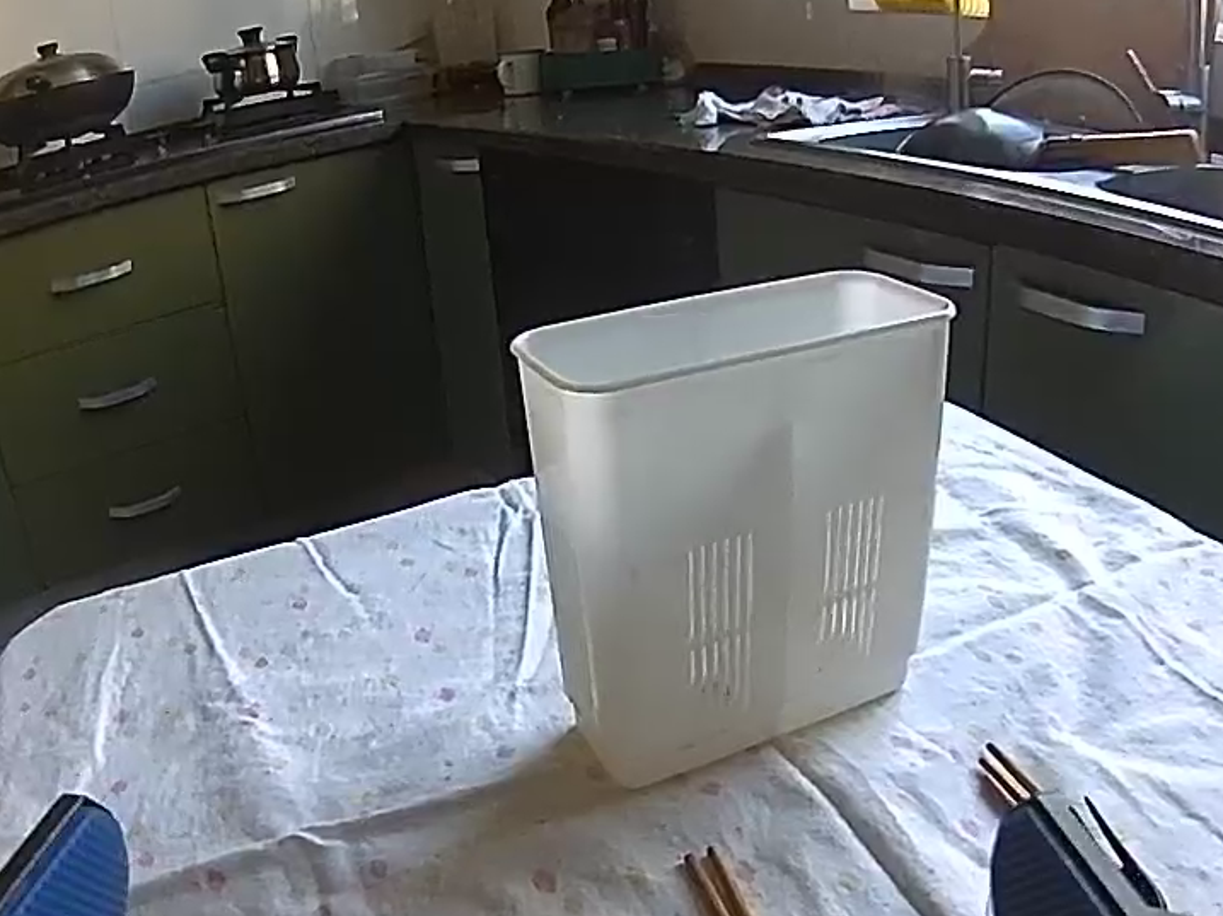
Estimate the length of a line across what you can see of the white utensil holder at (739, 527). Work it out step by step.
Real span: about 16.4 cm
Opposite edges: (726, 291), (795, 731)
Span in pixels = sqrt((795 - 726)^2 + (731 - 291)^2) = 445 px
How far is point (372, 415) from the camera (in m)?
2.064
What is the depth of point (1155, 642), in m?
0.406
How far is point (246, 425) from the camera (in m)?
1.929
